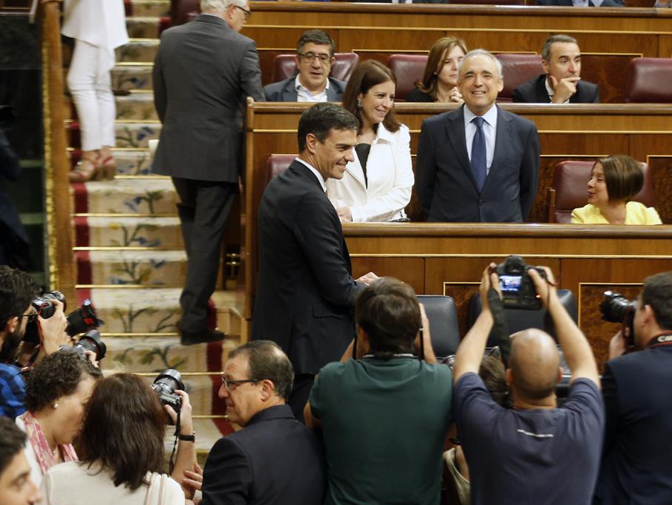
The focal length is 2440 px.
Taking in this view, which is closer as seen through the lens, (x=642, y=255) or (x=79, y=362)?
(x=79, y=362)

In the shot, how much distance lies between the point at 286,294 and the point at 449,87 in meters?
2.92

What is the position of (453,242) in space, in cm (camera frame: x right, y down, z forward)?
(32, -3, 657)

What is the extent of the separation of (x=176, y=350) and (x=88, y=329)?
253cm

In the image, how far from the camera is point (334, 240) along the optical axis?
19.2ft

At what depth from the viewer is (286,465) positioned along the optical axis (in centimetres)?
459

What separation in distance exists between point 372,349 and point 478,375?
22 cm

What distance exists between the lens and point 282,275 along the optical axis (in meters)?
5.99

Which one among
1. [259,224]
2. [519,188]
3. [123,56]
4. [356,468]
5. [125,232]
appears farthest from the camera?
[123,56]

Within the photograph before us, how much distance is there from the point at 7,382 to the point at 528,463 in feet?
3.82

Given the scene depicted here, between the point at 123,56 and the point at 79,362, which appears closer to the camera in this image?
the point at 79,362

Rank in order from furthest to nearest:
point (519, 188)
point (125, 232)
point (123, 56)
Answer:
1. point (123, 56)
2. point (125, 232)
3. point (519, 188)

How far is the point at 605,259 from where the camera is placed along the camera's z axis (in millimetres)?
6669

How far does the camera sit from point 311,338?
5.92m

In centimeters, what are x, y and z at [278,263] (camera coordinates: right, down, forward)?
(-14, 3, 599)

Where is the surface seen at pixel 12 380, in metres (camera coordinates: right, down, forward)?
(-0.65, 0.26, 4.95)

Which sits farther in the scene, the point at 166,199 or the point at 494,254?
the point at 166,199

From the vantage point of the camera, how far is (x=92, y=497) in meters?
4.17

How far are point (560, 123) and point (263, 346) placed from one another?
406cm

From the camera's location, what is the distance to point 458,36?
10.4 meters

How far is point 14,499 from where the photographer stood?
11.1 ft

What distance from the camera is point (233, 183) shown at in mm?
8414

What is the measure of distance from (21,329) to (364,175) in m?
2.20
